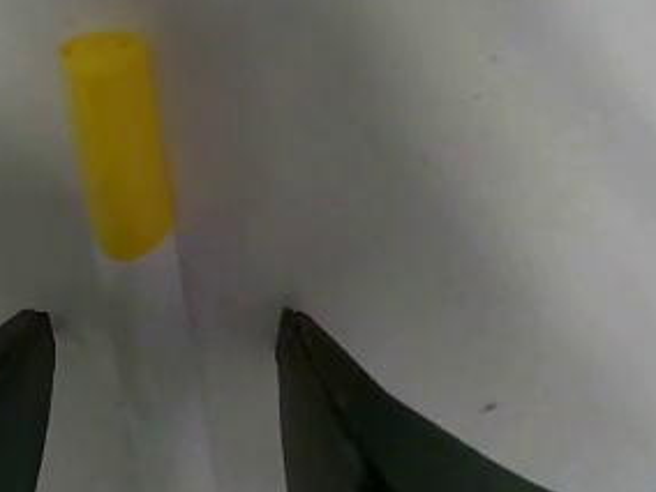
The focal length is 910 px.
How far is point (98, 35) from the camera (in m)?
0.121
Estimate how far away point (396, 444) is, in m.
0.091
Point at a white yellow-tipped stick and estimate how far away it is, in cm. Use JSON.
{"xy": [105, 65], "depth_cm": 12.0}
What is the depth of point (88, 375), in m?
0.155
